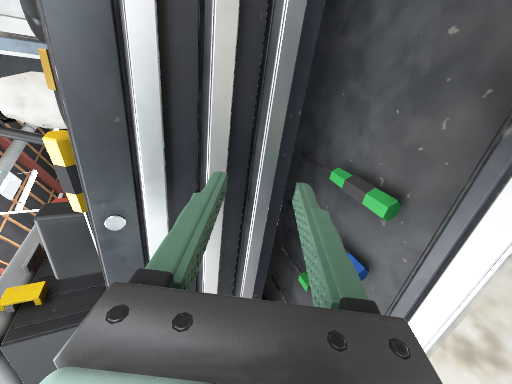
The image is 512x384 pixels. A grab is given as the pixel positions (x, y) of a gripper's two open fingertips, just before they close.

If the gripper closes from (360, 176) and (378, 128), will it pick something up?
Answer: No

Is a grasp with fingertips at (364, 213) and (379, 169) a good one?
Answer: Yes

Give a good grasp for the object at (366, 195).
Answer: [[357, 203], [372, 173]]

